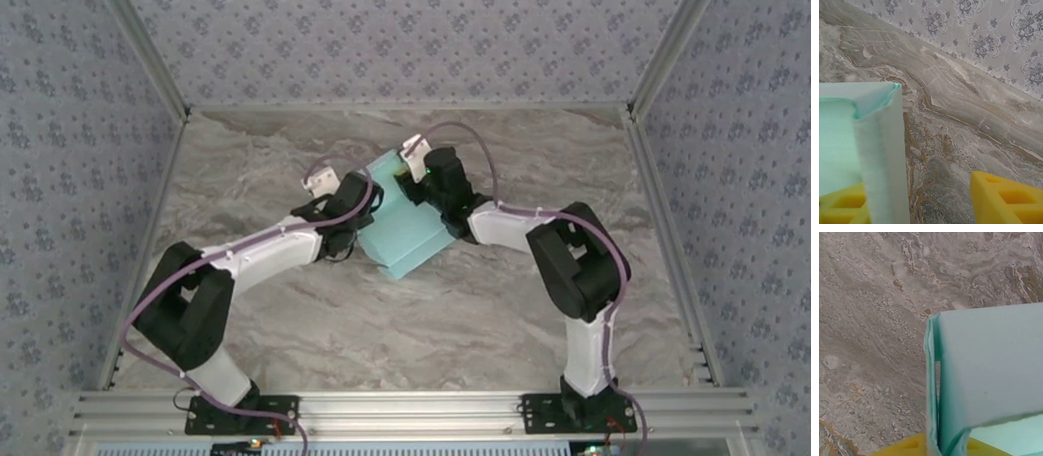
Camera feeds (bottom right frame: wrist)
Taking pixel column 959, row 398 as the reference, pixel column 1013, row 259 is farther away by 7.3in.
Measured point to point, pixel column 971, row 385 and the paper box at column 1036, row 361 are 0.9in apart.
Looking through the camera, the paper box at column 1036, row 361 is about 2.9in away.
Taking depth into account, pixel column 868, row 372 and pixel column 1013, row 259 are 7.1in apart.
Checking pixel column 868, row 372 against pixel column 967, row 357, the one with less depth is pixel column 967, row 357.
